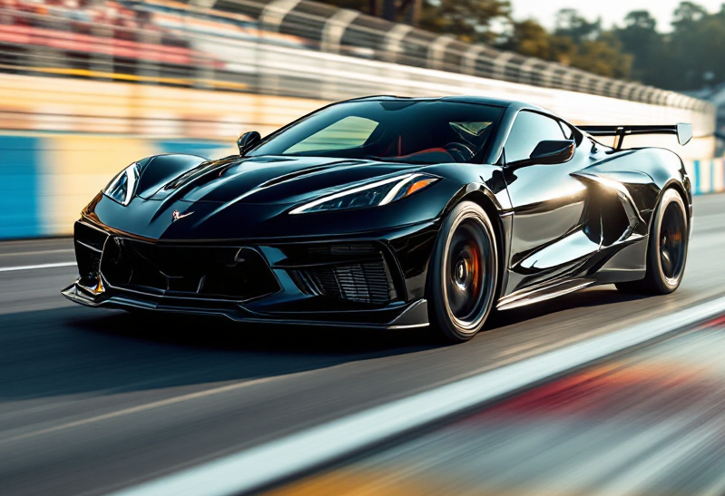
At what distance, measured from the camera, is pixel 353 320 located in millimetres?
4390

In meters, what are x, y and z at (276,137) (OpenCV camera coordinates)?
(-0.45, -0.58, 5.74)

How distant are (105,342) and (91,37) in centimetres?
781

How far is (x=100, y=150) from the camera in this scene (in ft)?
34.5

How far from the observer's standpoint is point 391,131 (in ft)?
18.0

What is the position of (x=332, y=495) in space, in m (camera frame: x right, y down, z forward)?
(-0.07, 0.61, 2.74)

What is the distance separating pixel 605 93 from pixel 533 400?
2803cm

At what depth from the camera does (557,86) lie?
27.7 metres

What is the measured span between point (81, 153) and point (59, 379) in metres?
6.63

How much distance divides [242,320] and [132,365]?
44 centimetres

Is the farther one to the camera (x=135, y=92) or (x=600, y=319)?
(x=135, y=92)

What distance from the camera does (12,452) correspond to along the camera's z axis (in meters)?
3.09

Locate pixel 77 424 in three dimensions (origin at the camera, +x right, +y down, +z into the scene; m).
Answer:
(-0.86, 0.54, 3.39)

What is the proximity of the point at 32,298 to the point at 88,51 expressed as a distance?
6.24m

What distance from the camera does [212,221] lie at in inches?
172

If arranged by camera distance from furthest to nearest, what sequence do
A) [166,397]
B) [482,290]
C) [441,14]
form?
[441,14] > [482,290] > [166,397]

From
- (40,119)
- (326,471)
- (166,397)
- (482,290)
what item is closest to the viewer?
(326,471)

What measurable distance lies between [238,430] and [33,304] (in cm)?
273

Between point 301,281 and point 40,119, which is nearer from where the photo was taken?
point 301,281

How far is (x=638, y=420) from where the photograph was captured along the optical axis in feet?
11.9

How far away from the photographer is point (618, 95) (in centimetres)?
3134

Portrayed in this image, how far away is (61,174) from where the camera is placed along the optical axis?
10.1 meters

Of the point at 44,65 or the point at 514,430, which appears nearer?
the point at 514,430
